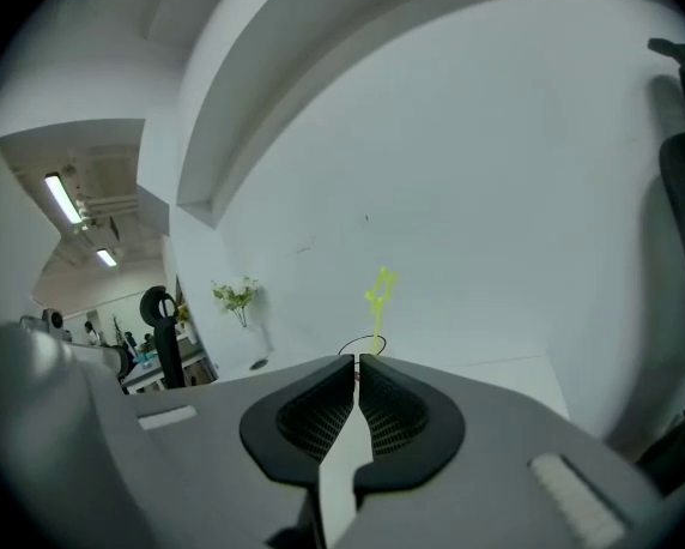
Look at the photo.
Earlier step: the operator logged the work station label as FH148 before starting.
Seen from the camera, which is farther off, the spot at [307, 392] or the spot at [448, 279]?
The spot at [448, 279]

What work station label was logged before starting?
FH148

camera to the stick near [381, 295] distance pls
30.2 centimeters

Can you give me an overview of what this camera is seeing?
A gripper with dark, textured fingers points toward a pale surface and a plain white wall, with a yellow-green stick topped by a star outline just beyond the fingertips. White flowers with green leaves stand to the left. Farther left, a room with lit ceiling lights and some equipment is visible.

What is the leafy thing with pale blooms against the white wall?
A small bunch of flowers

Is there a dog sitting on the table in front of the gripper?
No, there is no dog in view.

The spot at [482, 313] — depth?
21.0 centimeters

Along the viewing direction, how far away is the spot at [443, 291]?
23.8 centimeters

